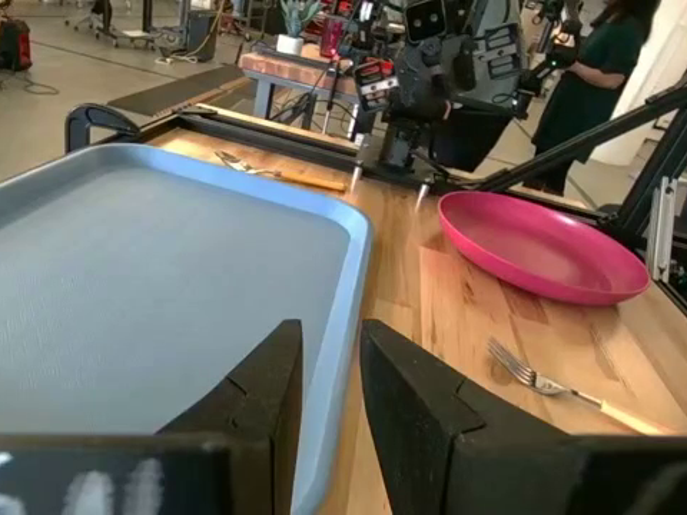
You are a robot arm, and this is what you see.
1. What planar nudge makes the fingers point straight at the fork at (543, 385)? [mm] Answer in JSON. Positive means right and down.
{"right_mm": 192, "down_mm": 167}
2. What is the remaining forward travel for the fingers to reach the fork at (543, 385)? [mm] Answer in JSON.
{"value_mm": 222}
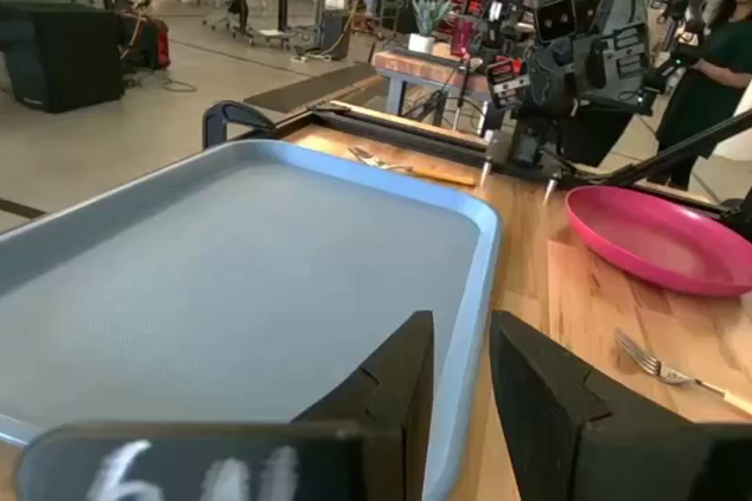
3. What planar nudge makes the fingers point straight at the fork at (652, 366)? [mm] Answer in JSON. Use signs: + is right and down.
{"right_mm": 182, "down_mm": 164}
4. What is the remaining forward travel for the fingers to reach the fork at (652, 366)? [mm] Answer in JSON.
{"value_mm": 229}
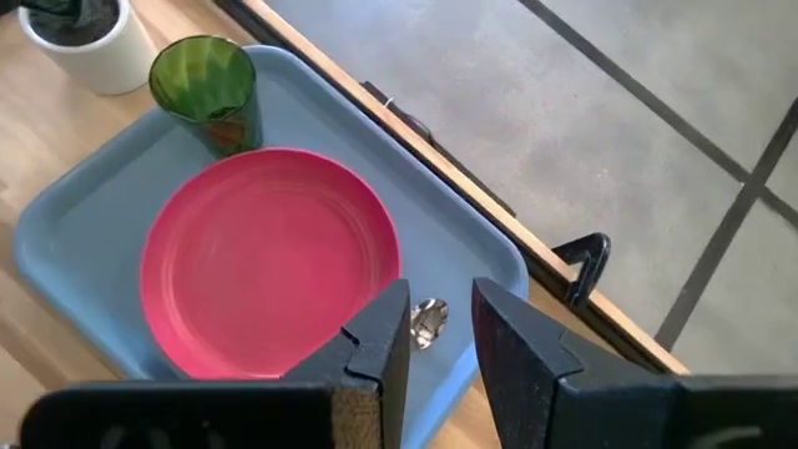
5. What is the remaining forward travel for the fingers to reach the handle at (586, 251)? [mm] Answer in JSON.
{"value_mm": 349}
